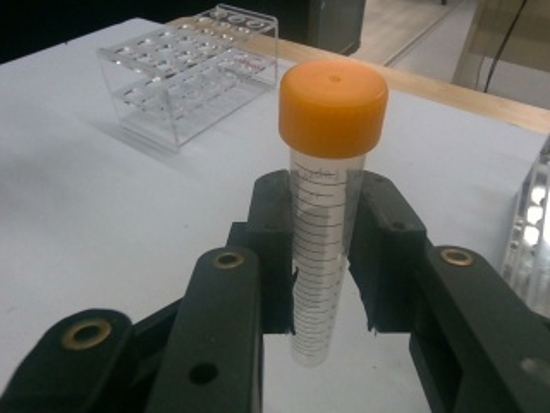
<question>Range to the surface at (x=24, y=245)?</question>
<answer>26.1 cm</answer>
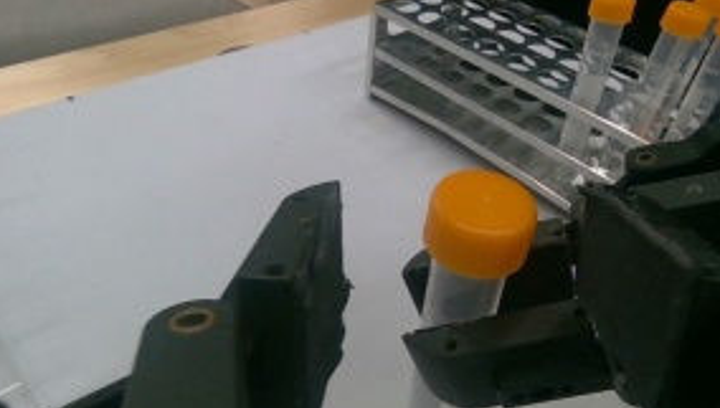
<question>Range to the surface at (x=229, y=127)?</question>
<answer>37.2 cm</answer>
